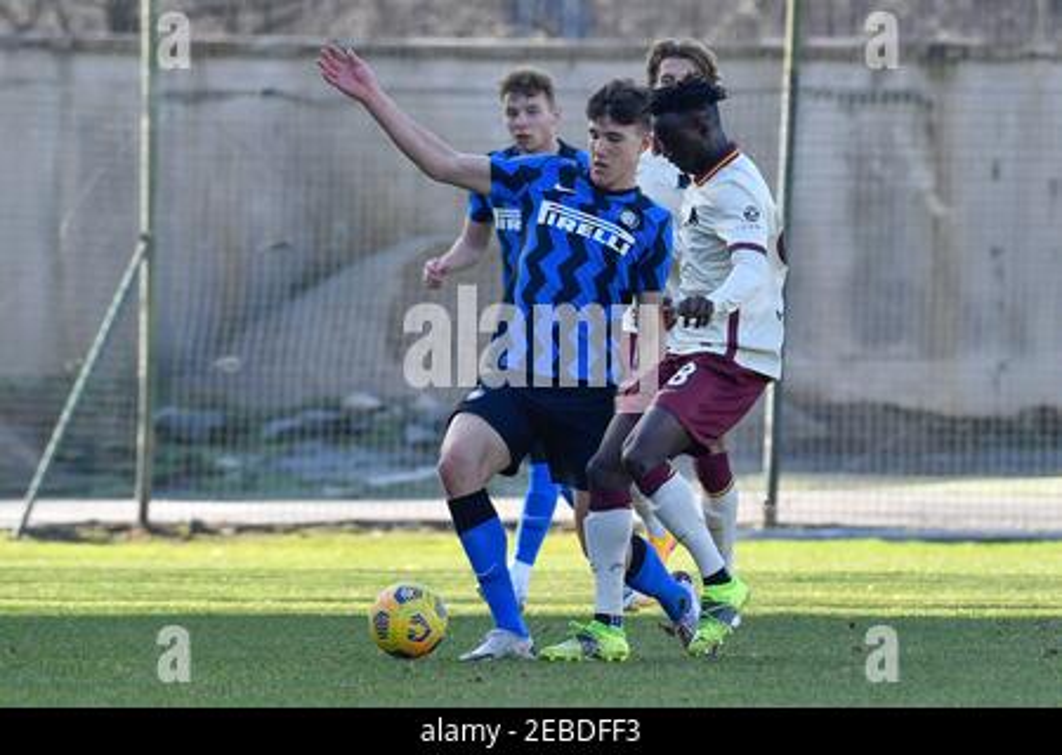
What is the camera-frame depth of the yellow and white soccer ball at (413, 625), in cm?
1773.4
